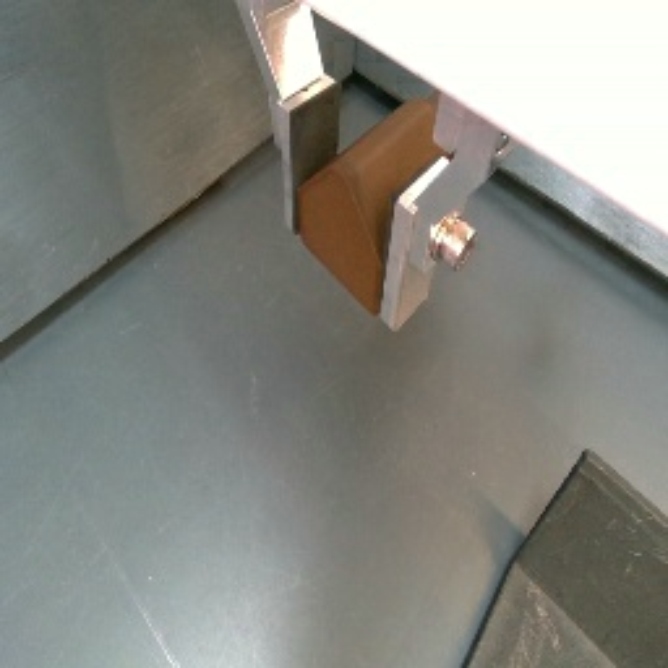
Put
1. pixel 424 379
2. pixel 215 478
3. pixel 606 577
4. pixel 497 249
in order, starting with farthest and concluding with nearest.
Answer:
pixel 497 249
pixel 424 379
pixel 215 478
pixel 606 577

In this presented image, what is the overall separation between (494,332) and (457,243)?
11.2cm

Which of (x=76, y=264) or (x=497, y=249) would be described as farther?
(x=497, y=249)

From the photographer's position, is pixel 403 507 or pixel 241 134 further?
pixel 241 134

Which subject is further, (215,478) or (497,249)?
(497,249)

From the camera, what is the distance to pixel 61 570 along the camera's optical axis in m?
0.151

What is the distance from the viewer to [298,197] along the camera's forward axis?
147 millimetres

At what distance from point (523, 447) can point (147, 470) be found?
0.526 feet

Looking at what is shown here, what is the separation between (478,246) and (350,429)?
4.48 inches

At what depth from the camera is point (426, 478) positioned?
6.72 inches

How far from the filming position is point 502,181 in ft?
0.821

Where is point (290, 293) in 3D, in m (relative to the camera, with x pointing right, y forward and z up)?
(-0.018, 0.211, 0.017)

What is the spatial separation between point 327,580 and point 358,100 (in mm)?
235

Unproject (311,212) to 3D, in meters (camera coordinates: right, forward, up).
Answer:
(-0.005, 0.144, 0.033)

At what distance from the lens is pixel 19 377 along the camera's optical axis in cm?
18.5

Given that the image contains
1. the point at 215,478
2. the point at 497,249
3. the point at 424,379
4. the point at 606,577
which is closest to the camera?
the point at 606,577

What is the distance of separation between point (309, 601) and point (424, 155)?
12.7 cm

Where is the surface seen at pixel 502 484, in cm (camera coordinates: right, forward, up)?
(7.4, 17.1, -4.6)

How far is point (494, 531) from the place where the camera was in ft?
0.532

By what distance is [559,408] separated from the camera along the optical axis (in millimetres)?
187

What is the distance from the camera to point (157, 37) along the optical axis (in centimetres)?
21.2

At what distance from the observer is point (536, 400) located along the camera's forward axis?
18.8cm
